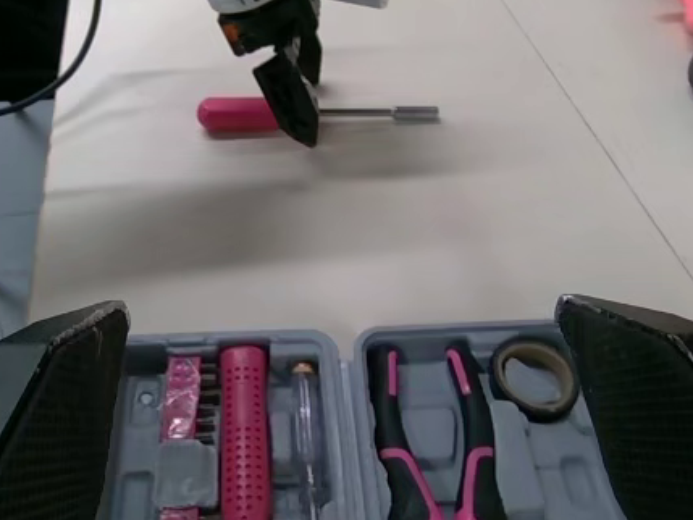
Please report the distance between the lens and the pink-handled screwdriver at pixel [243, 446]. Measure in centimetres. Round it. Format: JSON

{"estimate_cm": 29}

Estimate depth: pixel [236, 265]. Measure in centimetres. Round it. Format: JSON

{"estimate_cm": 38}

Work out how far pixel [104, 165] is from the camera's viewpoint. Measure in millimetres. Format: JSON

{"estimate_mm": 430}

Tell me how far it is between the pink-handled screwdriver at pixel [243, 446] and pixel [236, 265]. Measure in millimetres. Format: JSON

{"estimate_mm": 125}

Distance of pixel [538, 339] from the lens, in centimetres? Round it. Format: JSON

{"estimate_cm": 34}

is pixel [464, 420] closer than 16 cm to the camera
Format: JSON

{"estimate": false}

